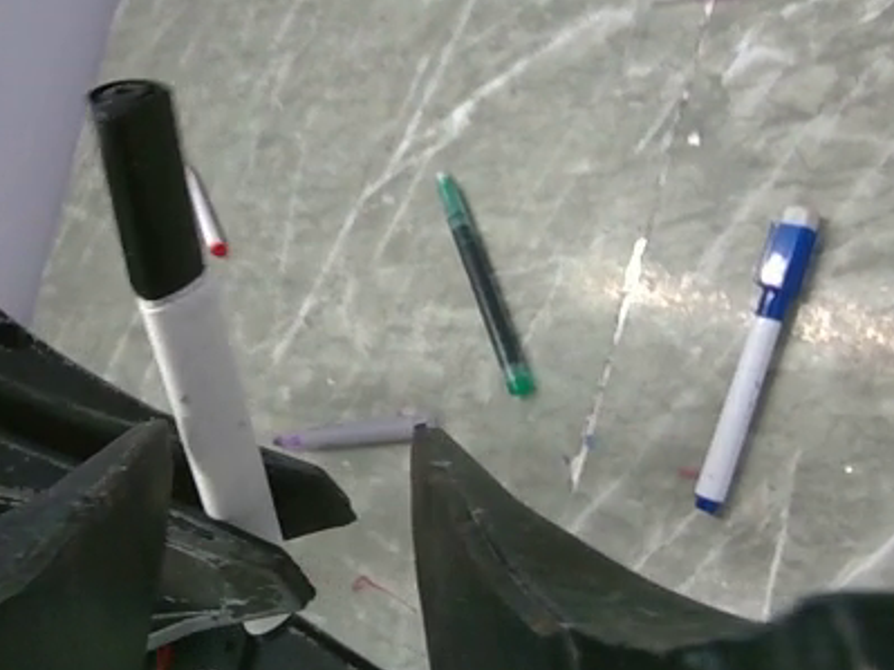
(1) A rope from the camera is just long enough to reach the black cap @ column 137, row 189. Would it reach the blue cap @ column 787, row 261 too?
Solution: No.
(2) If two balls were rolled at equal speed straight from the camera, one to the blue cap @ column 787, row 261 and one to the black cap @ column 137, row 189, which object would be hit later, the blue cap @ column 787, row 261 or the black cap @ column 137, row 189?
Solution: The blue cap.
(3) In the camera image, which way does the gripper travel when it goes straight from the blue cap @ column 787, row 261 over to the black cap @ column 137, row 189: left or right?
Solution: Left.
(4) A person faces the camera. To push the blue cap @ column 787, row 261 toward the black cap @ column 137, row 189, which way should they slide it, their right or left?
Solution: Right.
